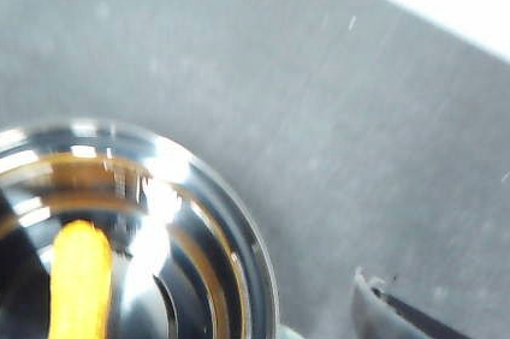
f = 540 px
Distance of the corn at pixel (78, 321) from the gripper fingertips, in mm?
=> 236 millimeters
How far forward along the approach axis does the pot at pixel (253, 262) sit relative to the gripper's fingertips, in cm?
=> 18.2 centimeters
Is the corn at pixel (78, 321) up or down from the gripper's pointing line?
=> down
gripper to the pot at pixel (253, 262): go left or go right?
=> right
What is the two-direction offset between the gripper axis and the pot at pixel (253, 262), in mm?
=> right: 44 millimeters; down: 94 millimeters
